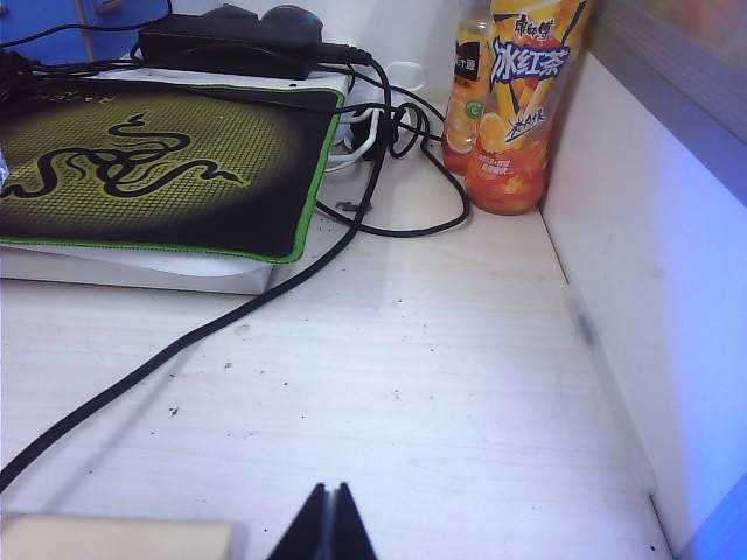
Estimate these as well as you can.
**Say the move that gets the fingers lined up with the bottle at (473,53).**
Right: 74 mm, up: 13 mm

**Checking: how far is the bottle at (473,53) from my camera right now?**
422 mm

